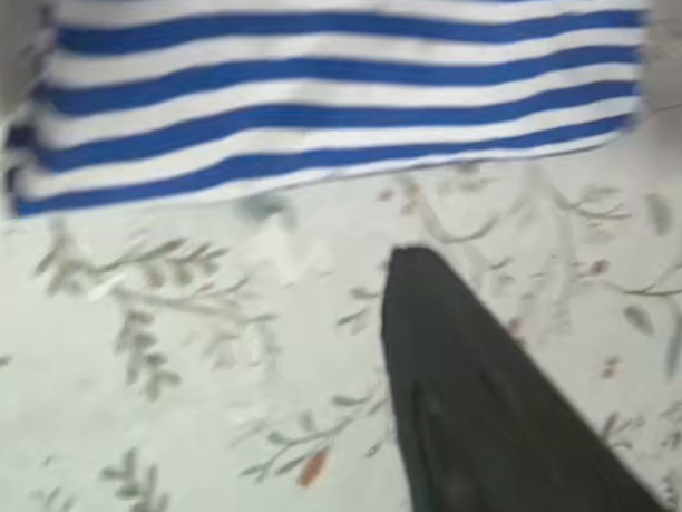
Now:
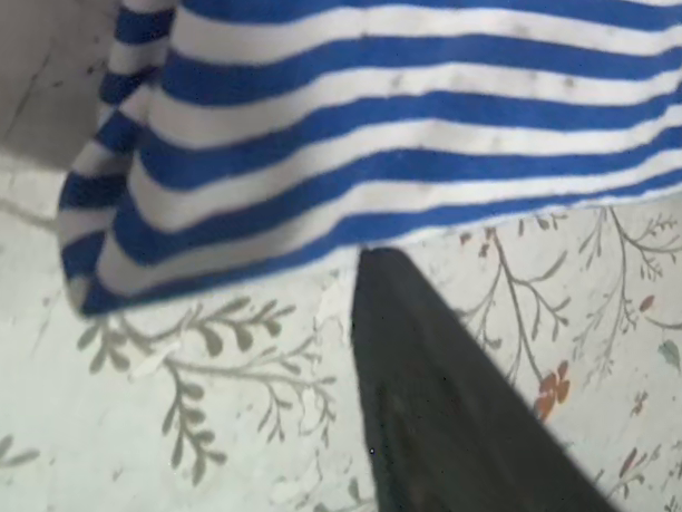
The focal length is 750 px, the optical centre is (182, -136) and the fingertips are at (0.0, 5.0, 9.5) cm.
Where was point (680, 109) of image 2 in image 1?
[563, 73]
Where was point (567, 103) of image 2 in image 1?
[430, 64]
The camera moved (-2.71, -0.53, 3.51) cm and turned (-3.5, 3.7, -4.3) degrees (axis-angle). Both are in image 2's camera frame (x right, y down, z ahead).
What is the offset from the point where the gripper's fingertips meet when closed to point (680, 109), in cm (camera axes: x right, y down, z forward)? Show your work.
Same point in image 1: (563, 73)
Lens distortion: small
Corrected for the turn = (563, 73) rotated by (3.5, -3.7, 4.3) degrees = (484, 44)
Disparity in x = 484 - 680 = -196 px
Pixels from centre = 484 - 182 = 302 px
Depth = (focal length × move right - pixels from centre × move ahead) / disparity = (750 × (-2.71) - 302 × 3.51) / (-196) = (-2032.5 - 1060.02) / (-196) = -3092.52 / (-196) = 15.8 cm
Right of the camera ≈ 10.6 cm
Down from the camera ≈ 4.9 cm
Offset = (right, down, depth) - fingertips = (10.6, 4.9, 15.8) - (0.0, 5.0, 9.5) = (10.6, -0.1, 6.3) cm
Between the fingers? no
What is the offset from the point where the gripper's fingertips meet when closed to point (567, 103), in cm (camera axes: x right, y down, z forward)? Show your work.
Same point in image 1: (430, 64)
Lens distortion: small
Corrected for the turn = (430, 64) rotated by (3.5, -3.7, 4.3) degrees = (361, 28)
Disparity in x = 361 - 567 = -206 px
Pixels from centre = 361 - 182 = 179 px
Depth = (focal length × move right - pixels from centre × move ahead) / disparity = (750 × (-2.71) - 179 × 3.51) / (-206) = (-2032.5 - 628.29) / (-206) = -2660.79 / (-206) = 12.9 cm
Right of the camera ≈ 6.7 cm
Down from the camera ≈ 3.9 cm
Offset = (right, down, depth) - fingertips = (6.7, 3.9, 12.9) - (0.0, 5.0, 9.5) = (6.7, -1.1, 3.4) cm
Between the fingers? no
